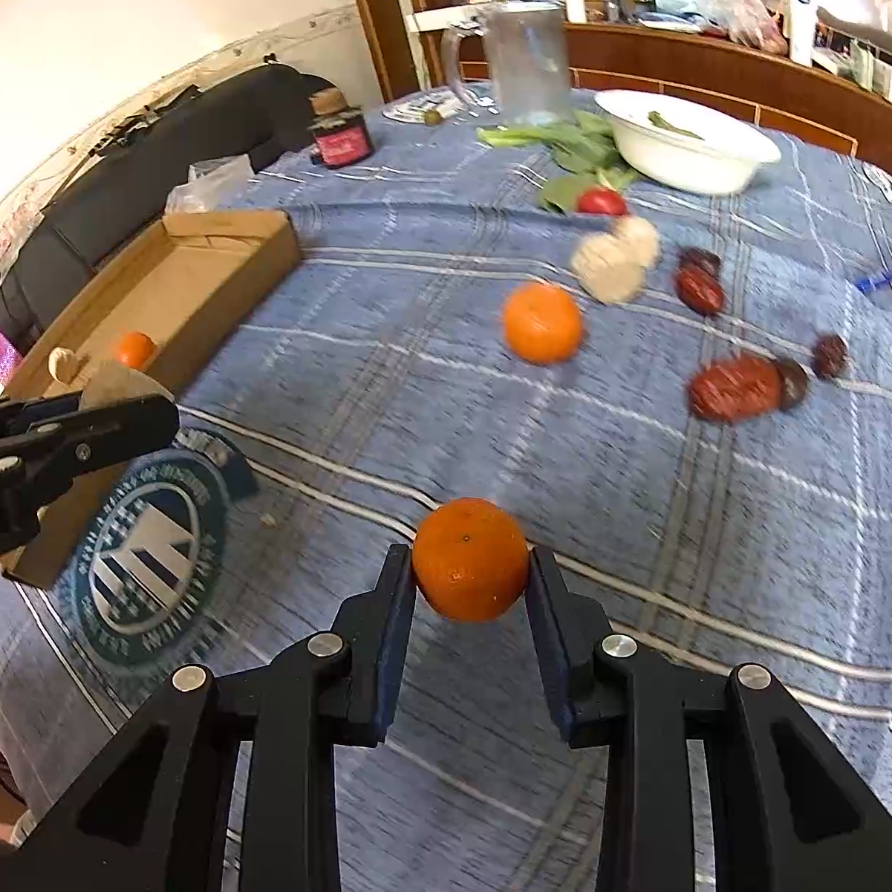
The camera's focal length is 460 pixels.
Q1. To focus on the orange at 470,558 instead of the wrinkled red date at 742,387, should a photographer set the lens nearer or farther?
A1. nearer

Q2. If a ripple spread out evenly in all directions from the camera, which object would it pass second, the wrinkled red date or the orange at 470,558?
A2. the wrinkled red date

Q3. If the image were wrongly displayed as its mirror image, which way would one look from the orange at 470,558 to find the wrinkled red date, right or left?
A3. left

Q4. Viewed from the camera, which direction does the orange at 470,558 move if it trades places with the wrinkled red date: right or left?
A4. right

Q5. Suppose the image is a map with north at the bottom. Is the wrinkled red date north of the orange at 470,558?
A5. no

